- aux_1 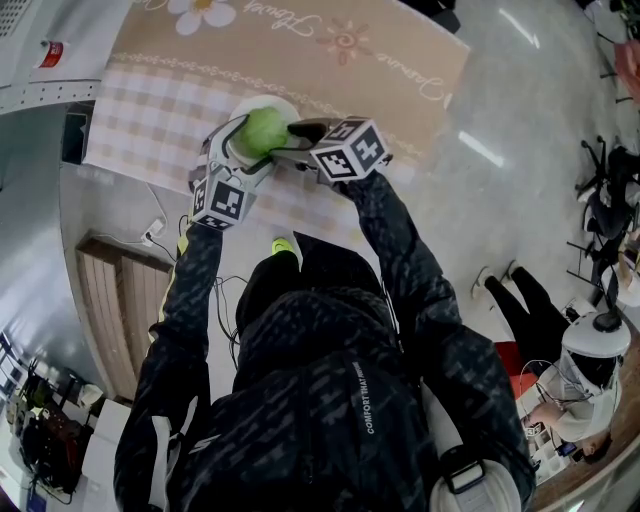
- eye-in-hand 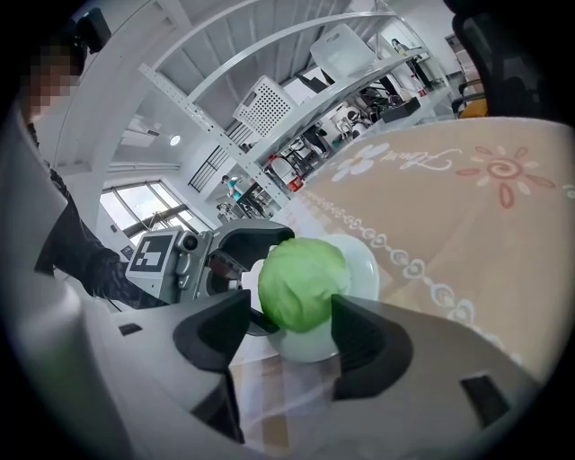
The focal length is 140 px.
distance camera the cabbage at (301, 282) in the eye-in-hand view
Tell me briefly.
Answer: 0.10 m from the camera.
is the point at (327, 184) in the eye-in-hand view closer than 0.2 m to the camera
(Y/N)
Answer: N.
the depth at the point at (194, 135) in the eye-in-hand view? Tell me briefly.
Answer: Approximately 4.78 m.
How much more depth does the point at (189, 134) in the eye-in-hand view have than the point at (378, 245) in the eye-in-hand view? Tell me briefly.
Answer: Close to 4.52 m.
